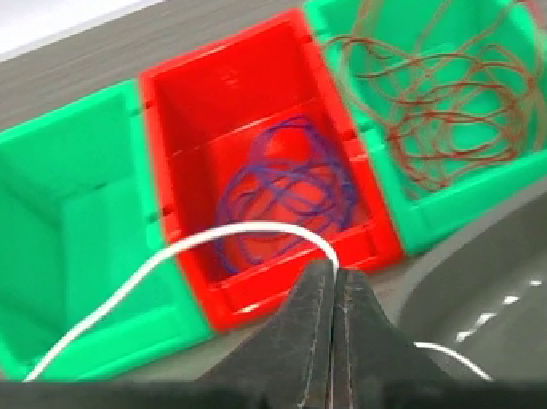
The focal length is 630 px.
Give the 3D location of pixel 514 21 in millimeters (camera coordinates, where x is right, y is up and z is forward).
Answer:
(141, 108, 355)

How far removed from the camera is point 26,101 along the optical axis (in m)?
0.596

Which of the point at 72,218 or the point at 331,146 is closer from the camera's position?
the point at 331,146

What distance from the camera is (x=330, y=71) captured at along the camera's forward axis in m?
0.380

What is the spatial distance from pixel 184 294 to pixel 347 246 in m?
0.096

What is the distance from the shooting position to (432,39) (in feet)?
1.470

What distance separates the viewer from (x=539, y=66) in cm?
34.0

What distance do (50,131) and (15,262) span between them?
0.305 feet

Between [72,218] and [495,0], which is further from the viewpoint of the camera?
[72,218]

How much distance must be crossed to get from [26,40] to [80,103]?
26.8 cm

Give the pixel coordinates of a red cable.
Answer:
(447, 71)

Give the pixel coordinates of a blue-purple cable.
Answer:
[287,181]

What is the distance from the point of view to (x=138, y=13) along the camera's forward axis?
61.6 centimetres

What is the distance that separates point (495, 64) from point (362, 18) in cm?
9.5

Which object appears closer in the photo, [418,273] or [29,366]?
[418,273]

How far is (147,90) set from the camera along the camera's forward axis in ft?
1.392

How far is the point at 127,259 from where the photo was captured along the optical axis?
1.497ft

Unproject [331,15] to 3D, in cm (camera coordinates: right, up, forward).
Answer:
(4.0, 12.7, 41.9)

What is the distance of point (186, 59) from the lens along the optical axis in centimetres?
42.9
